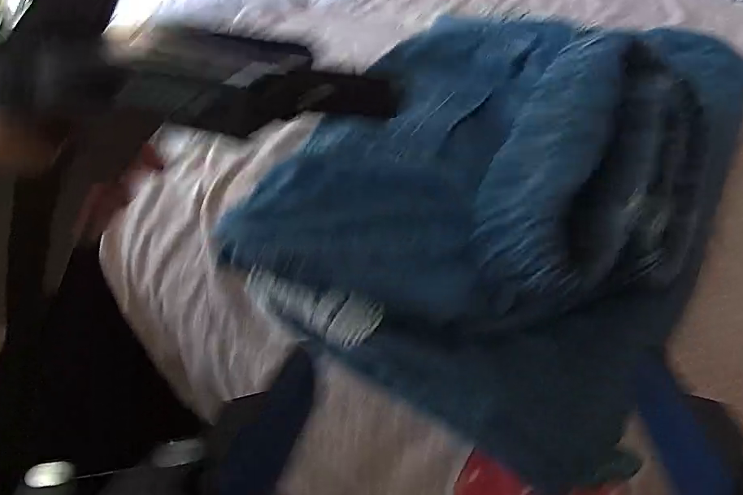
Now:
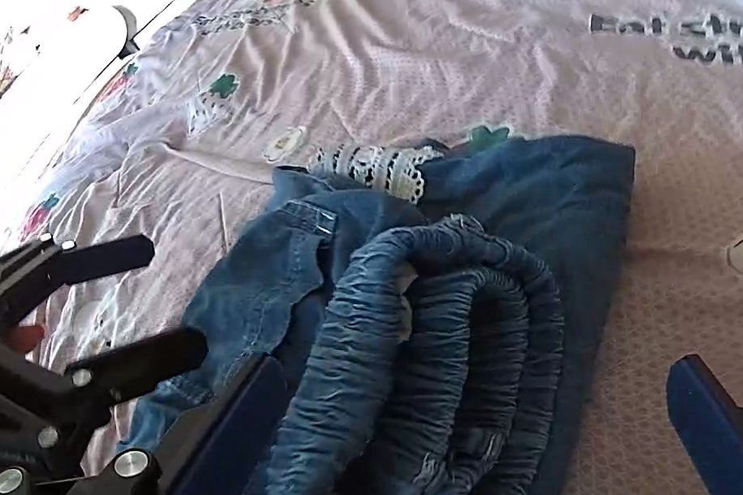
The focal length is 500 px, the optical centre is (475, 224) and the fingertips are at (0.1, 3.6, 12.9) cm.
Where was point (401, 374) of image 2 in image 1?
[613, 129]
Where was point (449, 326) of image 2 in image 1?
[649, 106]
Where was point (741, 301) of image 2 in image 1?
out of view
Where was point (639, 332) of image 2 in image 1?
out of view
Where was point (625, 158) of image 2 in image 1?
out of view
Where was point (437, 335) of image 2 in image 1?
[641, 110]
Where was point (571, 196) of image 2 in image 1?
[710, 72]
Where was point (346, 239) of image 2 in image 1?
[543, 51]
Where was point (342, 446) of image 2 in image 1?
[580, 166]
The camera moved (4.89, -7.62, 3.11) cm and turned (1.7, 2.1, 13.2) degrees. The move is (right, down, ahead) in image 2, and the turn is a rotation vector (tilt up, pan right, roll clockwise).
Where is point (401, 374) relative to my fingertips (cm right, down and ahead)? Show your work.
Same point in image 1: (613, 129)
Lens distortion: small
Without the rotation = (613, 129) rotated by (-1.7, -2.1, -13.2) degrees = (570, 118)
Disparity in y = 118 - 374 = -256 px
Pixels from centre = 118 - 224 = -106 px
Depth = (focal length × move down - pixels from centre × move ahead) / disparity = (500 × (-7.62) - (-106) × 3.11) / (-256) = (-3810 - (-329.66)) / (-256) = -3480.34 / (-256) = 13.6 cm
Right of the camera = (x - centre x) × depth / focal length = (401 - 475) × 13.6 / 500 = -2.0 cm
Down from the camera = (y - centre y) × depth / focal length = (374 - 224) × 13.6 / 500 = 4.1 cm
From the fingertips = (right, down, depth) - fingertips = (-2.0, 4.1, 13.6) - (0.1, 3.6, 12.9) = (-2.1, 0.5, 0.7) cm
Would closing now pinch that exact spot? maybe
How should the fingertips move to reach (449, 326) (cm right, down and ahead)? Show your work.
Same point in image 1: (649, 106)
Lens distortion: small
Without the rotation = (649, 106) rotated by (-1.7, -2.1, -13.2) degrees = (599, 89)
Disparity in y = 89 - 326 = -237 px
Pixels from centre = 89 - 224 = -135 px
Depth = (focal length × move down - pixels from centre × move ahead) / disparity = (500 × (-7.62) - (-135) × 3.11) / (-237) = (-3810 - (-419.85)) / (-237) = -3390.15 / (-237) = 14.3 cm
Right of the camera = (x - centre x) × depth / focal length = (449 - 475) × 14.3 / 500 = -0.7 cm
Down from the camera = (y - centre y) × depth / focal length = (326 - 224) × 14.3 / 500 = 2.9 cm
From the fingertips = (right, down, depth) - fingertips = (-0.7, 2.9, 14.3) - (0.1, 3.6, 12.9) = (-0.8, -0.7, 1.4) cm
Would closing now pinch that exact spot? no
